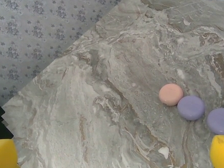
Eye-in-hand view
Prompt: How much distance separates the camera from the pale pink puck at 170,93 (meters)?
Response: It's roughly 0.407 m from the lens.

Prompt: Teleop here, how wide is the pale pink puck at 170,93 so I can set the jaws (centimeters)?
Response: I'd put it at 4.5 cm.

